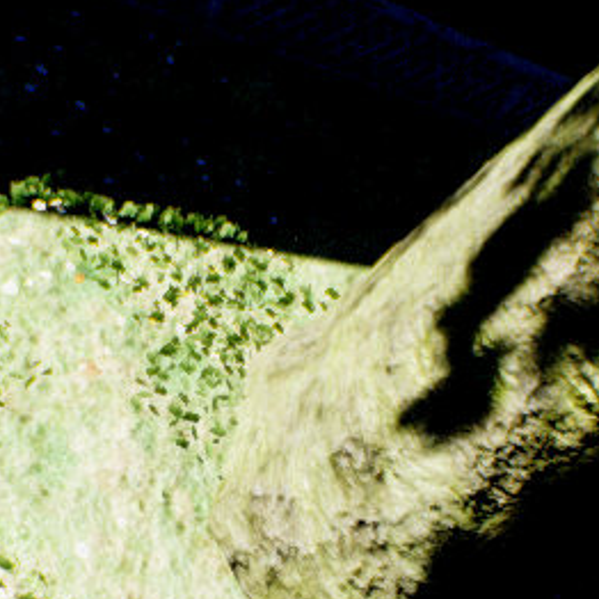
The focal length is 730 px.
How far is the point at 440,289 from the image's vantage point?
12.7 ft

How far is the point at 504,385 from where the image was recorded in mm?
3492

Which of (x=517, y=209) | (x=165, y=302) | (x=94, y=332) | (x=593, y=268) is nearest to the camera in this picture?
(x=593, y=268)

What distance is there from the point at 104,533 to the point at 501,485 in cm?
199

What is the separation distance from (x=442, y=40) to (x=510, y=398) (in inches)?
326

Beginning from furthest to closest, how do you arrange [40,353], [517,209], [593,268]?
1. [40,353]
2. [517,209]
3. [593,268]

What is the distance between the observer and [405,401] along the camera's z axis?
3690 millimetres

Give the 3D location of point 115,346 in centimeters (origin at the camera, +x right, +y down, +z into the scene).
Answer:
(-117, 30, 459)

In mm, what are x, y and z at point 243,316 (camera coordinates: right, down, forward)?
(-419, 153, 5492)

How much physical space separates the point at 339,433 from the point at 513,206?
4.37 ft

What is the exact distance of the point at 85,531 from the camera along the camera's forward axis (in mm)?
3573

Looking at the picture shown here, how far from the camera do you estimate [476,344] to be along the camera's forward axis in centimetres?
361

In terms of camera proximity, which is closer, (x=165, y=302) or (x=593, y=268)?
(x=593, y=268)

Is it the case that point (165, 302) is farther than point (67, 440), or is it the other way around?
point (165, 302)

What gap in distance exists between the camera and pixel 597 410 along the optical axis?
3245mm

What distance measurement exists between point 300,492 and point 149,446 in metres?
0.99

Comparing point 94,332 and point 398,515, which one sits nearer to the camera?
point 398,515

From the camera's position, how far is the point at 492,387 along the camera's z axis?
350 centimetres

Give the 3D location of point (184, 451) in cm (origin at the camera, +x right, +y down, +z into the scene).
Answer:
(-69, 92, 431)

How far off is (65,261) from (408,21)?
6648mm

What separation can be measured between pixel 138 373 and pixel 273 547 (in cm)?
146

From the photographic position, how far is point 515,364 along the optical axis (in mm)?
3471

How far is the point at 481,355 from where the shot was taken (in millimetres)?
3572
